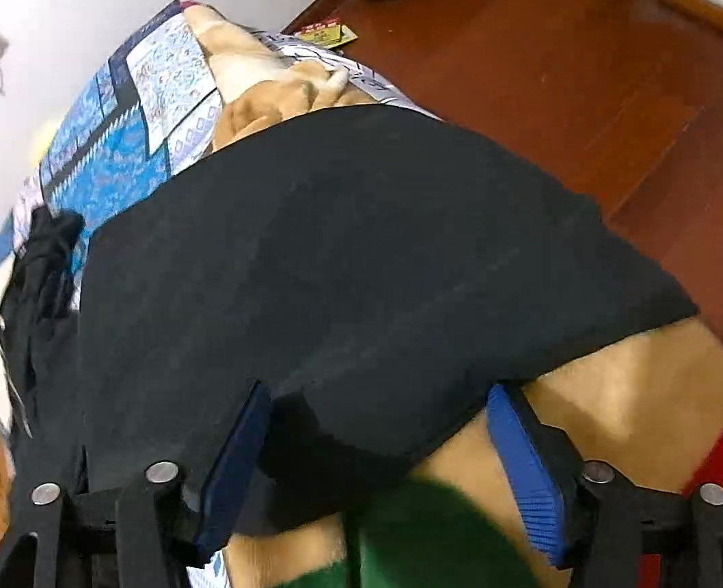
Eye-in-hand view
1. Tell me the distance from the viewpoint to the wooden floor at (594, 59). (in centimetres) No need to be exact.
70 cm
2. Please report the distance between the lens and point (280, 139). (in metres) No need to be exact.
0.21 m
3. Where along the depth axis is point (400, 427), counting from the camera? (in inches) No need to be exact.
5 in
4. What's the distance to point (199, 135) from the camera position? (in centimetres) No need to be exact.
36 cm
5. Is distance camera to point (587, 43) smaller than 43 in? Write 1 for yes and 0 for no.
1
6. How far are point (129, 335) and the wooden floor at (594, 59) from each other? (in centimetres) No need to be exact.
95 cm
